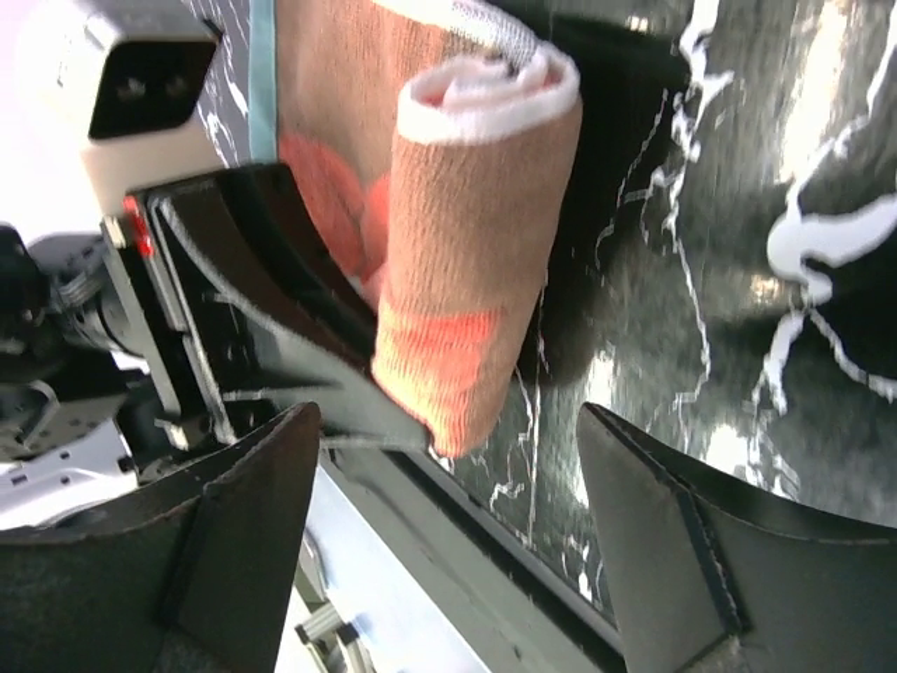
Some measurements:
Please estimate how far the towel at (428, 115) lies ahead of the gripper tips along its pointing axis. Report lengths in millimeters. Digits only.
35
